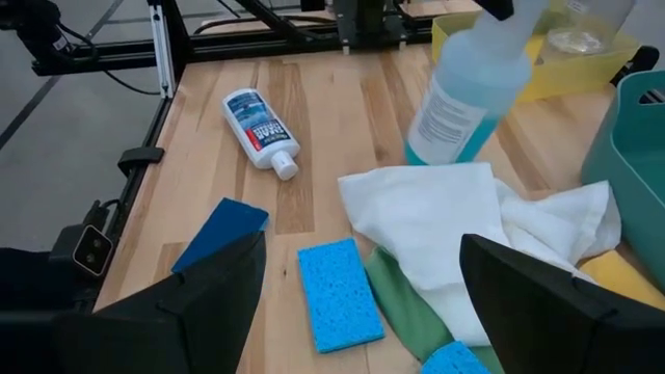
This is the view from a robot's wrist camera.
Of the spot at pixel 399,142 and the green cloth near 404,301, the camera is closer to the green cloth near 404,301.
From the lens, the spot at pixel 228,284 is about 78 millimetres away.
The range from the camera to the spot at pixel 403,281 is 341 millimetres.
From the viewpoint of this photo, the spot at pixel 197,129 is 522 millimetres away.
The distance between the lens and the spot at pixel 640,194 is 325 millimetres.
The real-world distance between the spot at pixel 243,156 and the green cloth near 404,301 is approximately 292 millimetres.
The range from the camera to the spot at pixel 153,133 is 519 millimetres.
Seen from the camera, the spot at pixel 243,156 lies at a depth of 478 millimetres.
